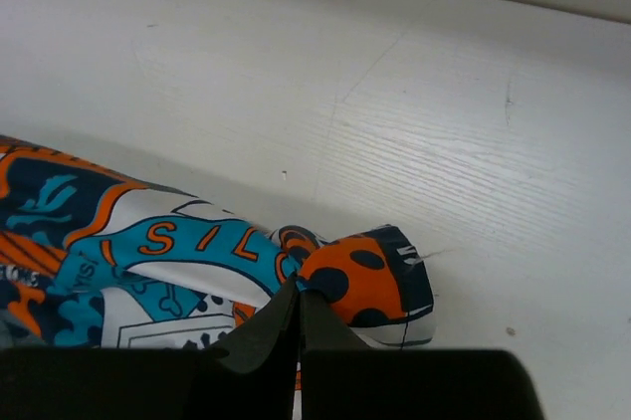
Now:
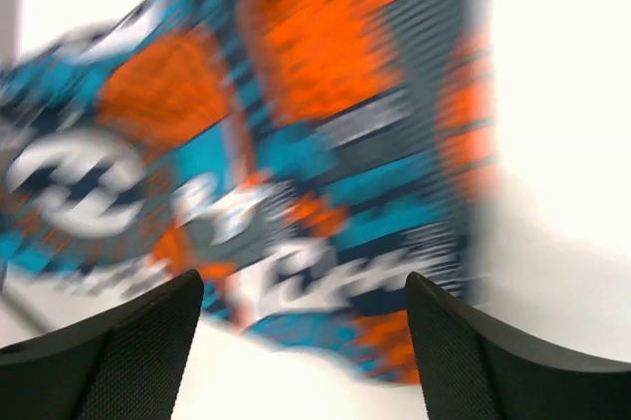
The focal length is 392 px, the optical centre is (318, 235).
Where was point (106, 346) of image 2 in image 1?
on the gripper
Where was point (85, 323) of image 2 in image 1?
on the gripper
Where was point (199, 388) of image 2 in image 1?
out of view
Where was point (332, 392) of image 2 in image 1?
out of view
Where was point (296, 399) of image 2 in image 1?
out of view
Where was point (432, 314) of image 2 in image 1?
on the gripper
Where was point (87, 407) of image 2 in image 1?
on the gripper
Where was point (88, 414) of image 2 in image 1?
on the gripper
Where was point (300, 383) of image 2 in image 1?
out of view
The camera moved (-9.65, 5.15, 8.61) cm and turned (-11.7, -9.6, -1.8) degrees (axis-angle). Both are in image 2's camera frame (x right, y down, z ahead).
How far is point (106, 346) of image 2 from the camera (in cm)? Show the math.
Match in image 1: it moves with the camera, so can't triangulate
Depth ≈ 8.1 cm
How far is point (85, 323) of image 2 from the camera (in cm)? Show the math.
Match in image 1: it moves with the camera, so can't triangulate
Depth ≈ 9.3 cm
